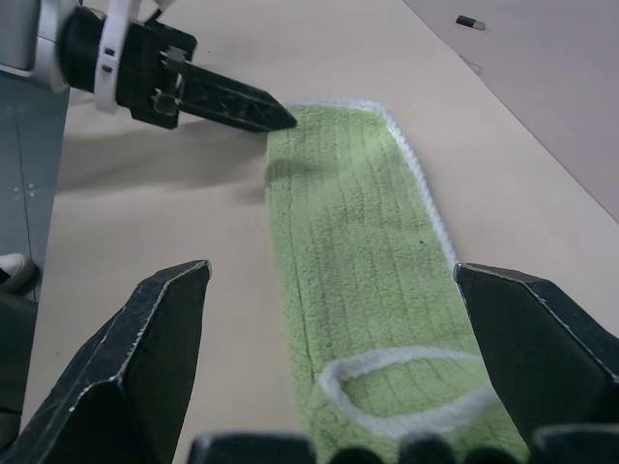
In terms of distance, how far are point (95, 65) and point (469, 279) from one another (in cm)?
24.8

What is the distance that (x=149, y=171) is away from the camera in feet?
0.884

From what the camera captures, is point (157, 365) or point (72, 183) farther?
point (72, 183)

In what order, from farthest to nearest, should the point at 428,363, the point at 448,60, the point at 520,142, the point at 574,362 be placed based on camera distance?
the point at 448,60, the point at 520,142, the point at 428,363, the point at 574,362

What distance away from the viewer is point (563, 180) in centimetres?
29.8

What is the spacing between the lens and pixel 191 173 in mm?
270

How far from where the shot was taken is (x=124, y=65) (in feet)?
0.765

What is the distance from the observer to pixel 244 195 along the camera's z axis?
0.259 metres

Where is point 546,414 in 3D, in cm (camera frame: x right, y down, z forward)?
(4.4, 3.3, 6.9)

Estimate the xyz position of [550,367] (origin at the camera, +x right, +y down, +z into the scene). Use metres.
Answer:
(0.044, 0.024, 0.068)

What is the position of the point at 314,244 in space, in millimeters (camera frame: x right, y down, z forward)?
(6, 8, 232)

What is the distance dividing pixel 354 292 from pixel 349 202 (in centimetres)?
6.7

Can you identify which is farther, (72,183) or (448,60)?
(448,60)

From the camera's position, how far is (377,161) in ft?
0.918

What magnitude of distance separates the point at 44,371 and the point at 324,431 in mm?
138

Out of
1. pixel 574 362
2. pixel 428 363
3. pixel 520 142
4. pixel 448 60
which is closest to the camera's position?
pixel 574 362

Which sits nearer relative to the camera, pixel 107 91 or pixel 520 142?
pixel 107 91

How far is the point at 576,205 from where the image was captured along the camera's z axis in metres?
0.282

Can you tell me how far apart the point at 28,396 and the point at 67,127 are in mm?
205

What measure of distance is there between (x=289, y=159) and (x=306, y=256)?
3.34 inches

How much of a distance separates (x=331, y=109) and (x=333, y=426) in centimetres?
23.7

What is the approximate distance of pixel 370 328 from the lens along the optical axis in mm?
199

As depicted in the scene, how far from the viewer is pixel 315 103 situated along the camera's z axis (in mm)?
316
